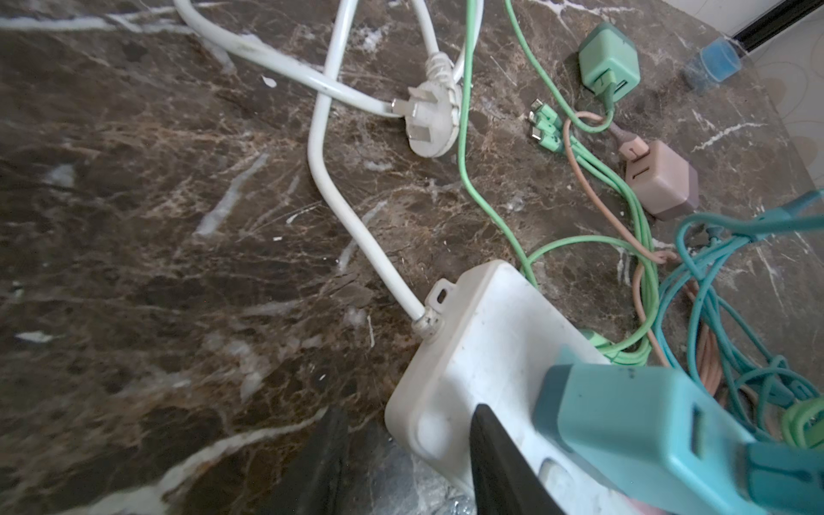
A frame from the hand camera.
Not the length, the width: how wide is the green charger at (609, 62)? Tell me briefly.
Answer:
Just about 5.6 cm.
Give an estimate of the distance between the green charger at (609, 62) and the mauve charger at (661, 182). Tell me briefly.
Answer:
It comes to 9.7 cm.
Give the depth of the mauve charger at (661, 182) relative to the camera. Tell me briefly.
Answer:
That's 21.0 cm.
